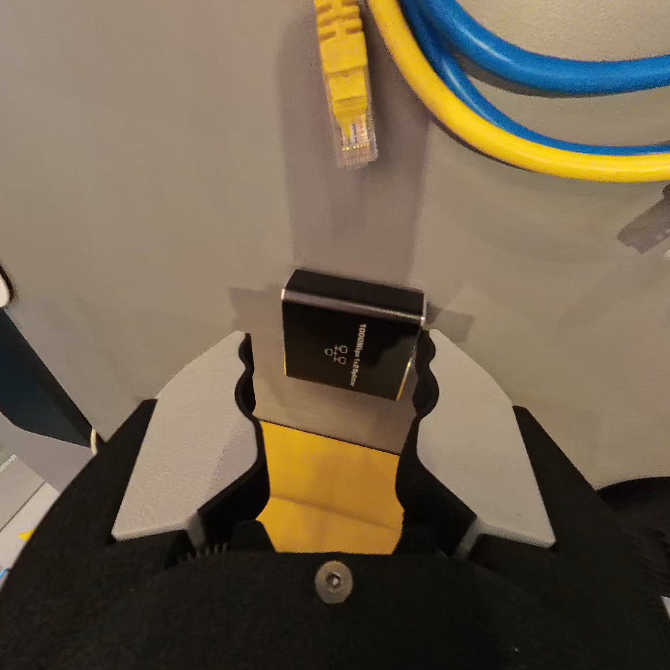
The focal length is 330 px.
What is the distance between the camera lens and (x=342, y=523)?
0.563ft

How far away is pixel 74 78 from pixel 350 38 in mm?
100

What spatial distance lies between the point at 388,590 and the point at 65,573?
0.05 m

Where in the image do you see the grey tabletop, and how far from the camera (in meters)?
[118, 176], 0.139 meters

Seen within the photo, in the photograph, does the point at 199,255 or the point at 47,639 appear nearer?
the point at 47,639

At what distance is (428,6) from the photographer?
0.262 feet

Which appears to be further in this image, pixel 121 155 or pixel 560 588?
pixel 121 155

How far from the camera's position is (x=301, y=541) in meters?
0.16

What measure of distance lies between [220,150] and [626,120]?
126 millimetres

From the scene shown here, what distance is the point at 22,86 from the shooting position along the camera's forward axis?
0.412 ft

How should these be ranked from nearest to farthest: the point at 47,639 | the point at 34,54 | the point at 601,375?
1. the point at 47,639
2. the point at 34,54
3. the point at 601,375

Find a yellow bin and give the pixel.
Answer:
[328, 490]

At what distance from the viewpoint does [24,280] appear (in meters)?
0.19

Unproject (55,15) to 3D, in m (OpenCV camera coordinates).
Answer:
(-0.087, -0.099, 0.110)

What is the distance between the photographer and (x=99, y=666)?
0.127 ft

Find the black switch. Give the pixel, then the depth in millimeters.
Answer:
(349, 340), 137 millimeters

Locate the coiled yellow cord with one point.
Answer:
[496, 134]

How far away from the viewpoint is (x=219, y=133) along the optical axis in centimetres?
11.9

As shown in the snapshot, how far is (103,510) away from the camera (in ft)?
0.20

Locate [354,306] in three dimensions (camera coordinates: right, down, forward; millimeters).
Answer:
(8, -11, 128)

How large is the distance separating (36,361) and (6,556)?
330.9 cm

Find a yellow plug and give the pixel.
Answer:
(347, 92)
